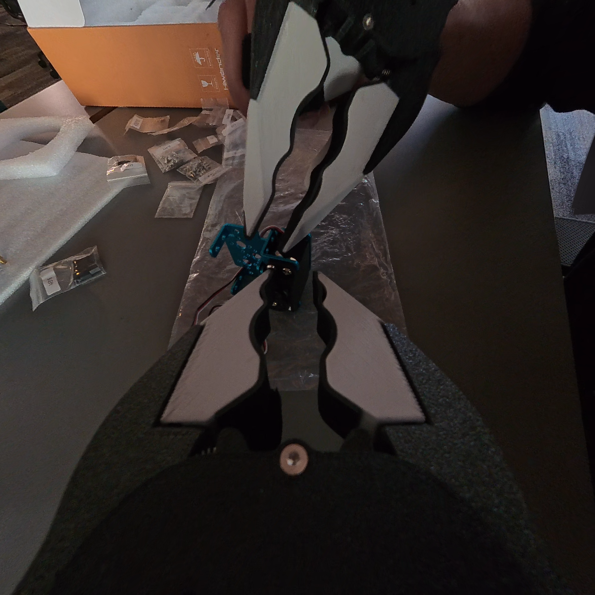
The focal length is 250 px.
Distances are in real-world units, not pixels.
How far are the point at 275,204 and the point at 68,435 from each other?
24.4 cm

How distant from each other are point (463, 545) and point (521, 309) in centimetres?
21.0

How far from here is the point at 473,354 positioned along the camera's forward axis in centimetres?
17.6

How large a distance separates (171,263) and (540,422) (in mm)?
295

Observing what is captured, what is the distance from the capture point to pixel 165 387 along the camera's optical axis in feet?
0.231

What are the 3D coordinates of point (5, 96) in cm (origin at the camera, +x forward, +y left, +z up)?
(217.2, 253.8, 174.8)

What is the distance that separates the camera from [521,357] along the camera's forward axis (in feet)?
0.568

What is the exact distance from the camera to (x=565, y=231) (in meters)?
0.326

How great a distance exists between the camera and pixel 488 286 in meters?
0.202

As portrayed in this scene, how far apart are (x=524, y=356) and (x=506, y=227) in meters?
0.126

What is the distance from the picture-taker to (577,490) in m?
0.137

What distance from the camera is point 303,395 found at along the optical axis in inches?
6.57

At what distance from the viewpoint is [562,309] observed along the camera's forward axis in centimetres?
18.8

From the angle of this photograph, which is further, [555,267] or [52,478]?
[555,267]

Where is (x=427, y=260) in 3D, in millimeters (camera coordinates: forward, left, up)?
(217, -113, 32)

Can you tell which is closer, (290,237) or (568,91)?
(290,237)

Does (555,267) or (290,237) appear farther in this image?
(555,267)
